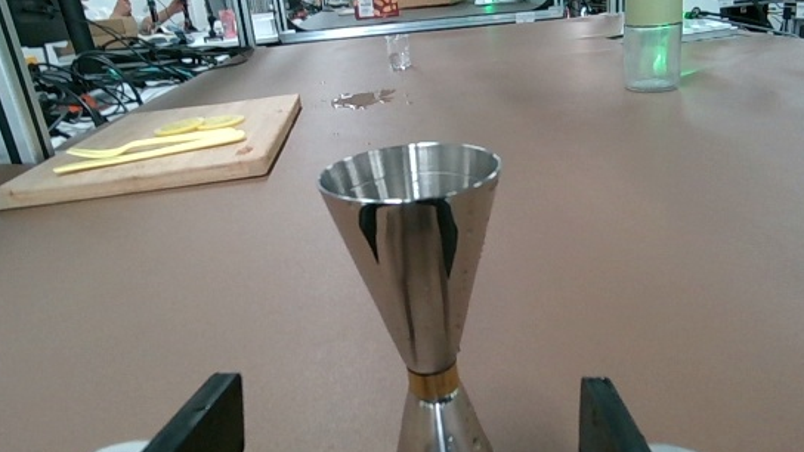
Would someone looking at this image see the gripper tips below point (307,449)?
no
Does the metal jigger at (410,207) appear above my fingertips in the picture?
yes
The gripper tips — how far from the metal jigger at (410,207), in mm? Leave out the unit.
63
